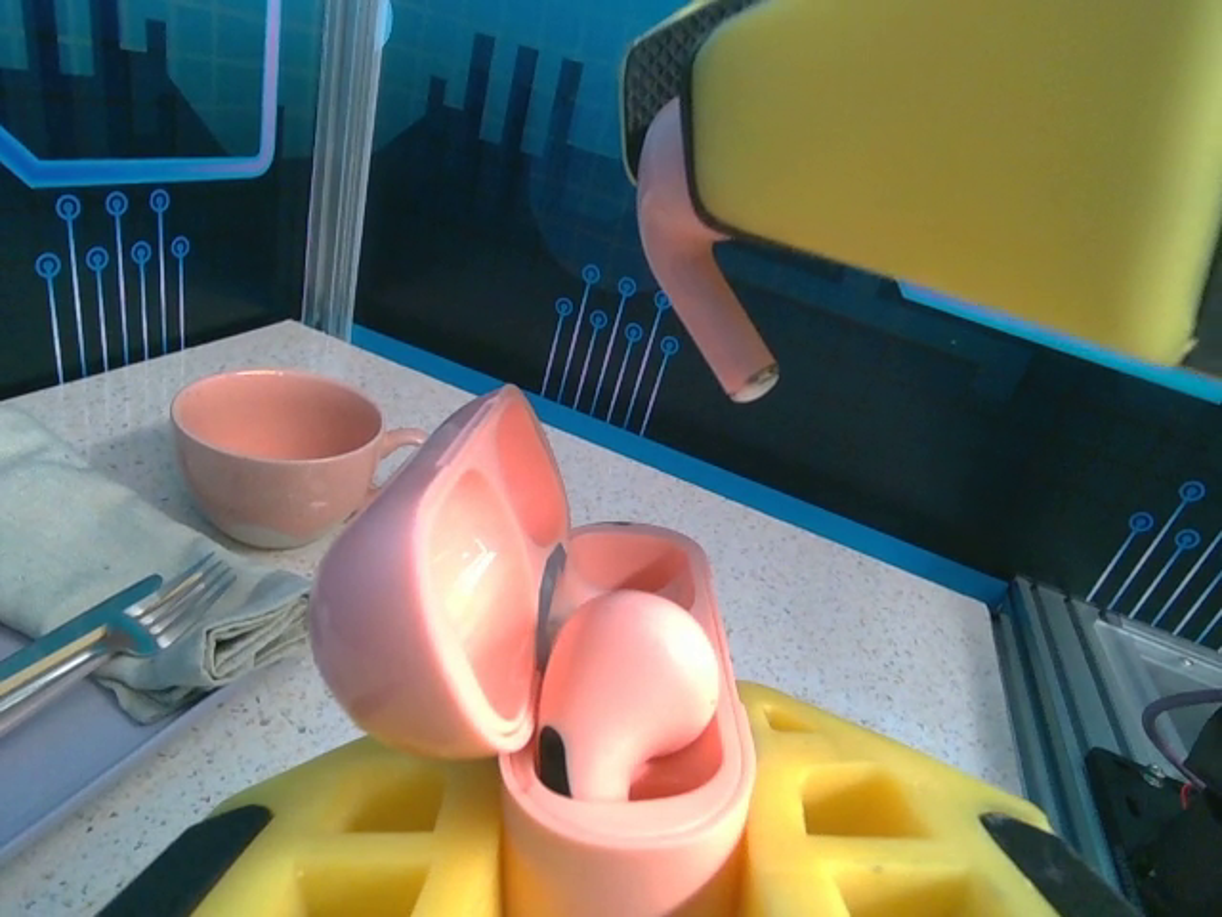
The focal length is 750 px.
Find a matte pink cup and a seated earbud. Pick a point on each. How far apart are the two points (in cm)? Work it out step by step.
Matte pink cup: at (270, 491), depth ≈ 40.2 cm
Seated earbud: at (631, 686), depth ≈ 5.8 cm
Offset across the image ≈ 18.7 cm
Depth offset = 40.2 - 5.8 = 34.4 cm
Distance = √(offset across the image² + depth offset²) = √(18.7² + 34.4²) = 39.2 cm
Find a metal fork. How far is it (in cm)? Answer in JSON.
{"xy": [138, 621], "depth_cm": 34.2}
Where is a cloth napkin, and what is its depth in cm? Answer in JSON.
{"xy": [79, 535], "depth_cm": 38.4}
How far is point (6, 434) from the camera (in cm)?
41.3
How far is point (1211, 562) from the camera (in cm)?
60.3
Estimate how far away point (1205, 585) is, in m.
0.610
